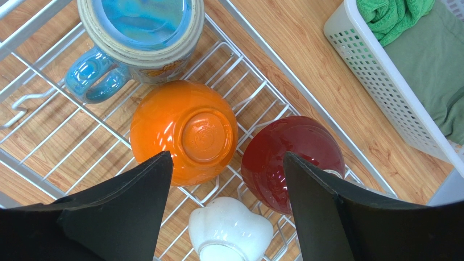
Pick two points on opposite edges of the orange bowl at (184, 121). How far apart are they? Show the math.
Physical span: about 10.4 cm
Edge pixels: (140, 103), (229, 161)
Span in pixels = sqrt((229 - 140)^2 + (161 - 103)^2) = 106 px
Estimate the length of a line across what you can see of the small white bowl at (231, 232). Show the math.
Physical span: about 9.4 cm
Edge pixels: (188, 228), (273, 228)
Span in pixels = 273 - 188 = 85 px
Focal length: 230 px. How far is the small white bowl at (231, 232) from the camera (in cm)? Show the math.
Depth = focal length * physical span / span in pixels = 230 * 9.4 / 85 = 25.4 cm
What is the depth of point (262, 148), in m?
0.24
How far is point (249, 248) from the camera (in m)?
0.24
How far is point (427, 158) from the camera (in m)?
0.45
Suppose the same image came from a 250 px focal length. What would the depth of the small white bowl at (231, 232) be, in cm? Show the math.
Depth = focal length * physical span / span in pixels = 250 * 9.4 / 85 = 27.6 cm
